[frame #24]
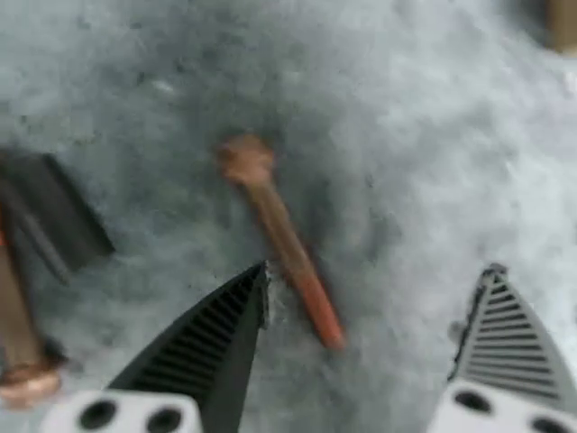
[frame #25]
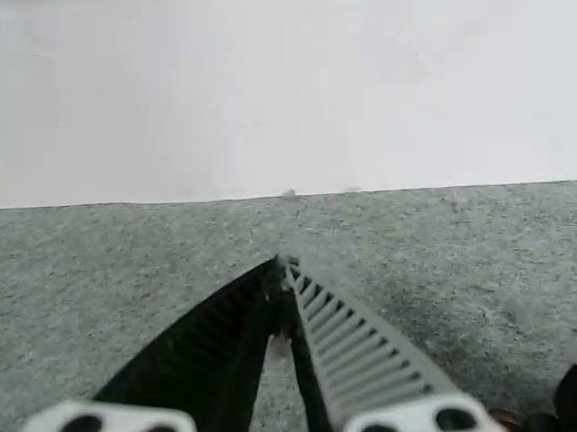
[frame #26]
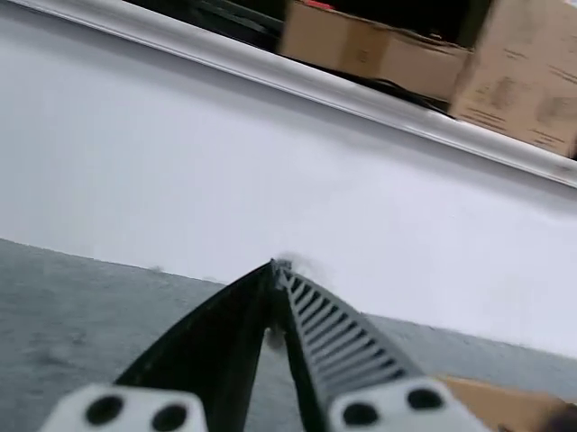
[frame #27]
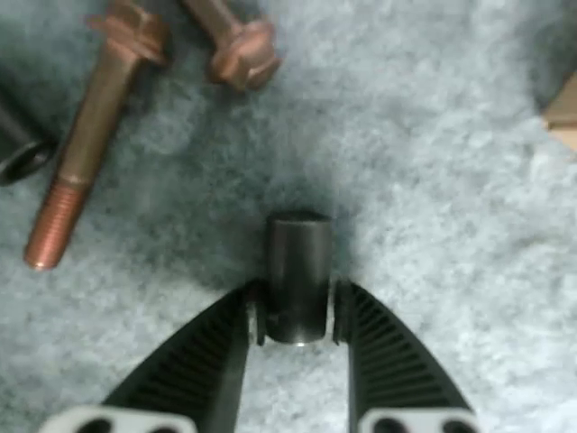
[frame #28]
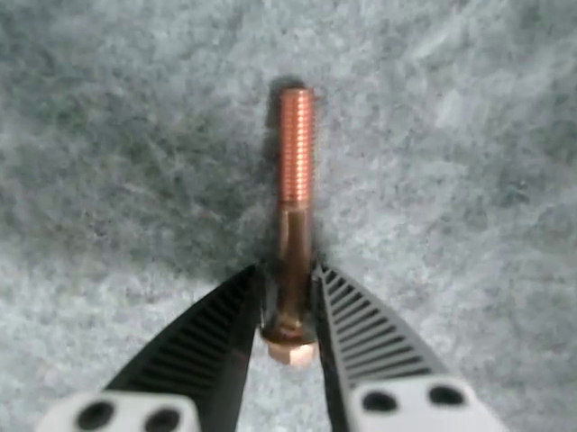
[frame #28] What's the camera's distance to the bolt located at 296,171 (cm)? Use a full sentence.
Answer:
Seen from the camera, the bolt located at 296,171 lies at a depth of 9.9cm.
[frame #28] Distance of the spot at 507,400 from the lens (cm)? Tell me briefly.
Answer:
The scene depth at the spot at 507,400 is 12.9cm.
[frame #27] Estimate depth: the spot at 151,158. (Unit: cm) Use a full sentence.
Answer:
The camera's distance to the spot at 151,158 comes out to 10.9cm.
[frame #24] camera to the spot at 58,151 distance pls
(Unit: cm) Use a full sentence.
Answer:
Along the camera's viewing axis, the spot at 58,151 is 12.0cm out.
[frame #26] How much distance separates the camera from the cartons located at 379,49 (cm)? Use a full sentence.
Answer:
From the lens, the cartons located at 379,49 are about 42.8cm away.
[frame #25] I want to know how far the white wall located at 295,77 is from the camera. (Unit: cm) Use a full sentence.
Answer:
The white wall located at 295,77 appears at a camera distance of 41.9cm.
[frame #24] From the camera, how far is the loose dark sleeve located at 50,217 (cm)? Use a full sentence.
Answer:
The distance from the camera to the loose dark sleeve located at 50,217 is 11.0cm.
